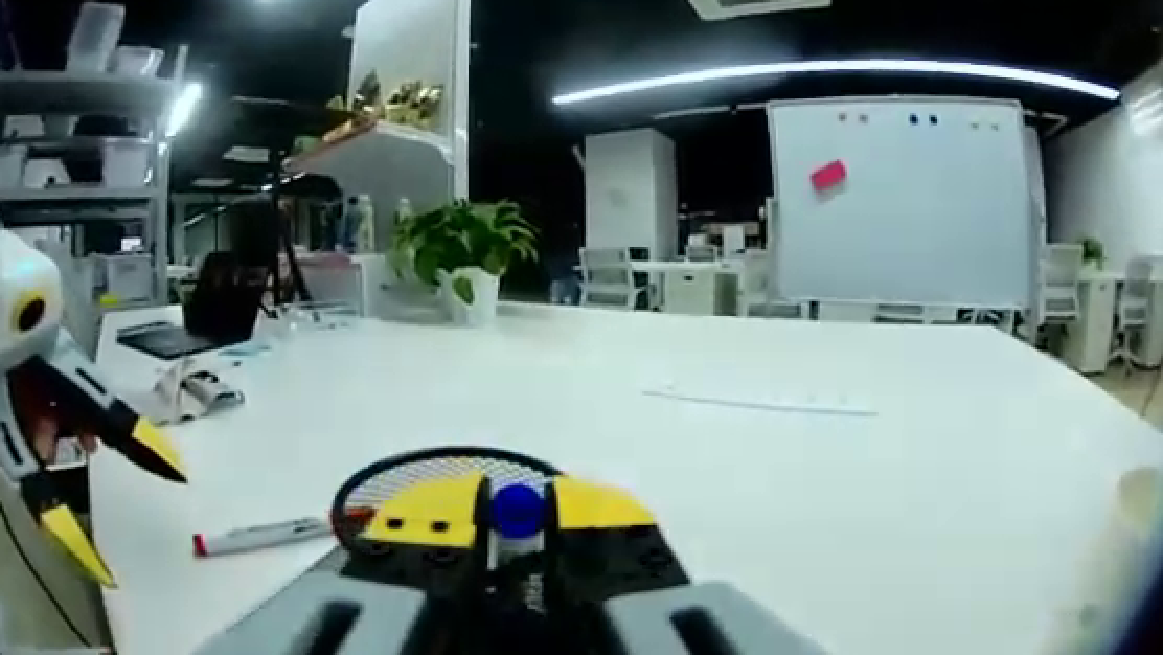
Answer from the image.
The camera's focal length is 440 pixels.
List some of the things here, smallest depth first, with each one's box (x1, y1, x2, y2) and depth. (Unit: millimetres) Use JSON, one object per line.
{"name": "black laptop", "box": [117, 251, 268, 360], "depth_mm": 846}
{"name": "green potted plant", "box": [393, 201, 538, 324], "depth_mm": 997}
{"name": "pink whiteboard eraser", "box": [809, 161, 847, 193], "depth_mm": 1009}
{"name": "white cabinet", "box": [661, 268, 734, 316], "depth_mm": 2994}
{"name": "office chair", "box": [579, 247, 646, 310], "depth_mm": 3660}
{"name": "office chair", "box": [686, 243, 722, 264], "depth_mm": 5384}

